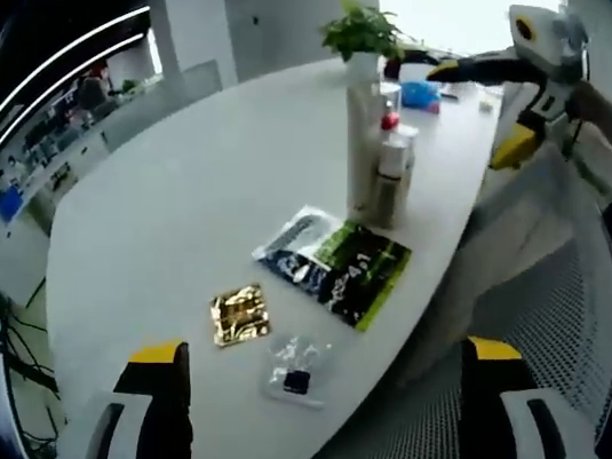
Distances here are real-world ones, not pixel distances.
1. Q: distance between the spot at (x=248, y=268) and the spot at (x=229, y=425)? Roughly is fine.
It comes to 7 inches.
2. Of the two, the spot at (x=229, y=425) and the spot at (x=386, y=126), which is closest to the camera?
The spot at (x=229, y=425) is nearer the lens.
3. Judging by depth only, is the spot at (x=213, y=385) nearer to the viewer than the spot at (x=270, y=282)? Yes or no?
Yes
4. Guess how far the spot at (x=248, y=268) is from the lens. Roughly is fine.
Maybe 11 inches.
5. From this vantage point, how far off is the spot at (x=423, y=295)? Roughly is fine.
9 inches, roughly.
